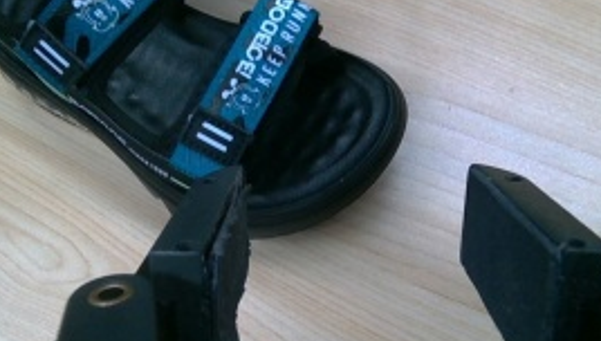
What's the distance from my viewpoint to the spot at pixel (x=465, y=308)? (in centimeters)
I'd say 18.0 cm.
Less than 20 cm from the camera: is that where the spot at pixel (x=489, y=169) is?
yes
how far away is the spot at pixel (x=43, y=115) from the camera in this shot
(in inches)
It's about 9.0 in away.
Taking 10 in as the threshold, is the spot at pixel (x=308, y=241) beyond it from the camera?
no
